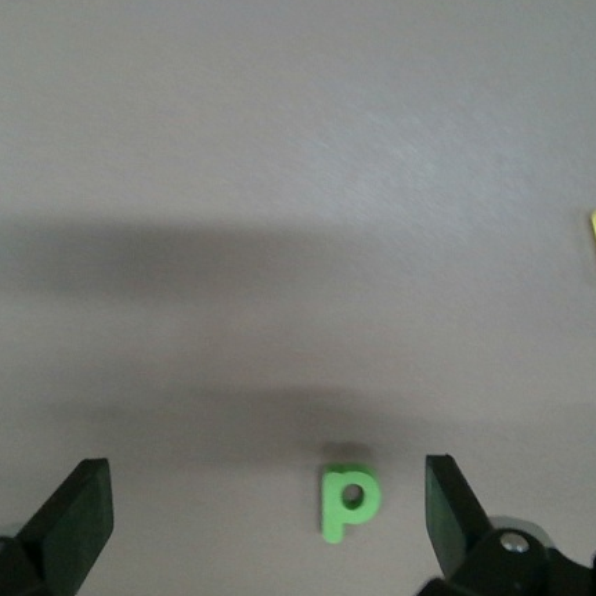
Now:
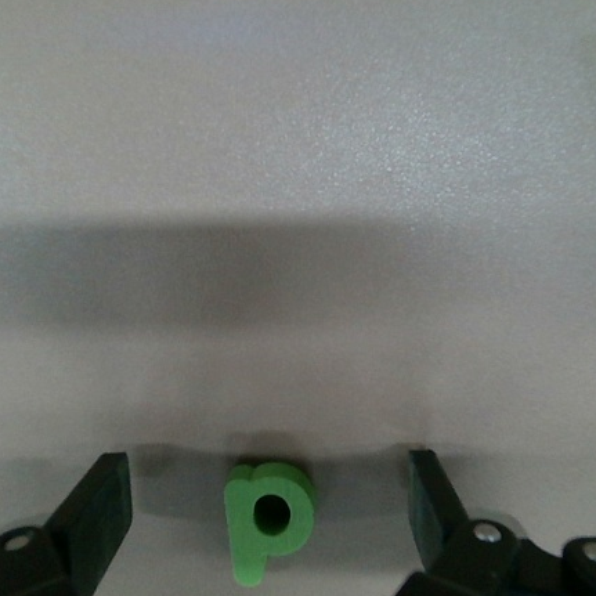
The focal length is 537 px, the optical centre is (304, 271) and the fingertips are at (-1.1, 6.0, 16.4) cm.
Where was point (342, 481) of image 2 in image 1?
[382, 469]
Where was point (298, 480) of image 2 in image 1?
[369, 473]
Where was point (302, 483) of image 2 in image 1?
[372, 475]
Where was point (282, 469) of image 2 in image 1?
[359, 466]
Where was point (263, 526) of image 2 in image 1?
[345, 503]
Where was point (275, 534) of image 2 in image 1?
[353, 509]
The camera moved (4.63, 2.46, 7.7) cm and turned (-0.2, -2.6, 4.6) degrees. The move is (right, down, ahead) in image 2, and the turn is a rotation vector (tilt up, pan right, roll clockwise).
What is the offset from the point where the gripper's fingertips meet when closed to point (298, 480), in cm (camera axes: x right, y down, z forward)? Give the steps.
In image 1: (369, 473)
Lens distortion: small
Corrected for the turn = (369, 473) rotated by (0.2, 2.6, -4.6) degrees = (410, 465)
Shift in x = 410 - 298 = 112 px
Pixels from centre = 410 - 304 = 106 px
Depth = (focal length * move right - pixels from centre * move ahead) / shift = (537 * 4.63 - 106 * 7.7) / 112 = (2486.31 - 816.2) / 112 = 1670.11 / 112 = 14.9 cm
Right of the camera = (x - centre x) * depth / focal length = (298 - 304) * 14.9 / 537 = -0.2 cm
Down from the camera = (y - centre y) * depth / focal length = (480 - 271) * 14.9 / 537 = 5.8 cm
Offset = (right, down, depth) - fingertips = (-0.2, 5.8, 14.9) - (-1.1, 6.0, 16.4) = (0.9, -0.2, -1.5) cm
If I closed now, would that point be between the fingertips? yes
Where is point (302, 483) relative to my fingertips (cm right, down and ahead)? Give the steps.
In image 1: (372, 475)
Lens distortion: small
Corrected for the turn = (372, 475) rotated by (0.2, 2.6, -4.6) degrees = (413, 467)
Shift in x = 413 - 302 = 111 px
Pixels from centre = 413 - 304 = 109 px
Depth = (focal length * move right - pixels from centre * move ahead) / shift = (537 * 4.63 - 109 * 7.7) / 111 = (2486.31 - 839.3) / 111 = 1647.01 / 111 = 14.8 cm
Right of the camera = (x - centre x) * depth / focal length = (302 - 304) * 14.8 / 537 = -0.1 cm
Down from the camera = (y - centre y) * depth / focal length = (483 - 271) * 14.8 / 537 = 5.8 cm
Offset = (right, down, depth) - fingertips = (-0.1, 5.8, 14.8) - (-1.1, 6.0, 16.4) = (1.0, -0.2, -1.6) cm
If I closed now, would that point be between the fingertips? yes
